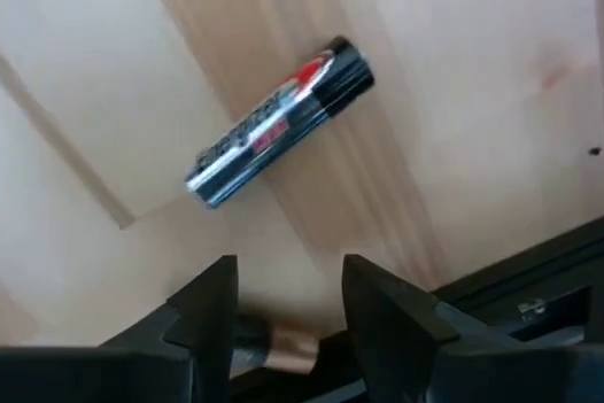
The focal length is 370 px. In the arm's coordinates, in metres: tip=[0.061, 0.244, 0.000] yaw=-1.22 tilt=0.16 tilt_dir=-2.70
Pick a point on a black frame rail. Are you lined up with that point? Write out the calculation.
Black frame rail: pixel (524, 300)
Going straight down, the gripper lands at: (288, 261)
Error right in the picture: about 0.067 m
Error up in the picture: about -0.003 m
Picture right, in the arm's axes = (cos(yaw), sin(yaw)) = (cos(-1.22), sin(-1.22)) = (0.344, -0.939)
Picture up, in the arm's axes = (-sin(yaw), cos(yaw)) = (0.939, 0.344)
Move = error right * picture right + error up * picture up = 0.067 * (0.344, -0.939) + (-0.003) * (0.939, 0.344) = (0.020, -0.064) m
Goal = tip + move = (0.061, 0.244) + (0.020, -0.064) = (0.081, 0.180) m
Distance to move = sqrt(0.020^2 + (-0.064)^2) = 0.067 m
Lined up (within 0.02 m)? 0.067 >= 0.02, so no
